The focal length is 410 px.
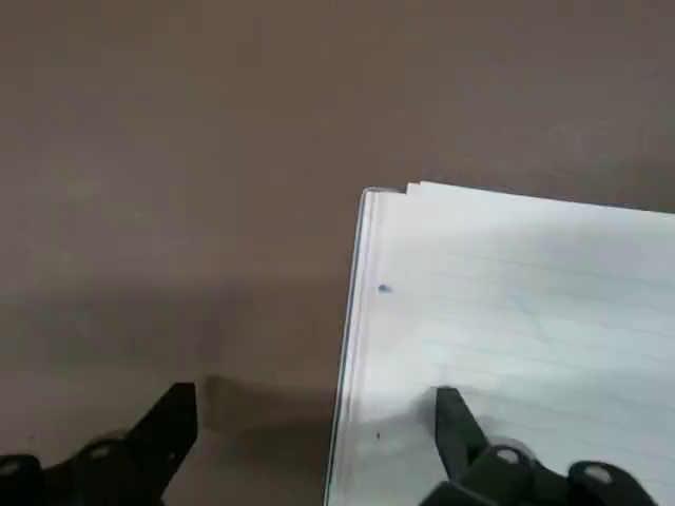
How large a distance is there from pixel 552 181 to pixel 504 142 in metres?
0.02

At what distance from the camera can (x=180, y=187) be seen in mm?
157

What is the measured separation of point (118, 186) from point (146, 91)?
1.50 inches

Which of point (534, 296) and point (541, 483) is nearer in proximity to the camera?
point (541, 483)

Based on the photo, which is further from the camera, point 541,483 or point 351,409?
point 351,409

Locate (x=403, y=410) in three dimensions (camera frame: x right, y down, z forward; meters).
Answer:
(0.023, 0.054, 0.146)

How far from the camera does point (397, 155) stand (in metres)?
0.15

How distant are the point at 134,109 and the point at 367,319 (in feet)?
0.40

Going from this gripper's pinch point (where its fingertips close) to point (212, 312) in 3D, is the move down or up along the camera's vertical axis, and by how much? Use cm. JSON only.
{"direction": "up", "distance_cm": 3.0}

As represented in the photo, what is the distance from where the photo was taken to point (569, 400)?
0.14 m

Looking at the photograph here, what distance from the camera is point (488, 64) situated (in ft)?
0.48

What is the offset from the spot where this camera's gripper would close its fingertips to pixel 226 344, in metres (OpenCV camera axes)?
(-0.035, -0.018, 0.000)

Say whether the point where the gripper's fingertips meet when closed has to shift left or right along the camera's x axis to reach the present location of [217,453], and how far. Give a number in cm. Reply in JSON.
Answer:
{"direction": "left", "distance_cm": 3.9}

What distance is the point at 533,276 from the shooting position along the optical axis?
5.54 inches

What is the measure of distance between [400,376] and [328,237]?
57mm

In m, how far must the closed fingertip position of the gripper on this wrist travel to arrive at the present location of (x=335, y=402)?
0.008

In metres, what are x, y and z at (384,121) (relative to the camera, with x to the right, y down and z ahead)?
(0.017, -0.050, 0.150)

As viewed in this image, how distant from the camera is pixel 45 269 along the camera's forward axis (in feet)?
0.53

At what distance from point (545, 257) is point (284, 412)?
110mm

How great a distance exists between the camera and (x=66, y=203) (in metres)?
0.16

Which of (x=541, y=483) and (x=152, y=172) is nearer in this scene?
(x=541, y=483)

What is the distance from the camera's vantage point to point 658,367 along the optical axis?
138 millimetres

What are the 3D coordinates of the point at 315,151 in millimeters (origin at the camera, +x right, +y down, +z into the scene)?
(-9, -40, 152)

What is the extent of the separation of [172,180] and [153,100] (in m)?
0.03

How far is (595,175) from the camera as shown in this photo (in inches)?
5.68
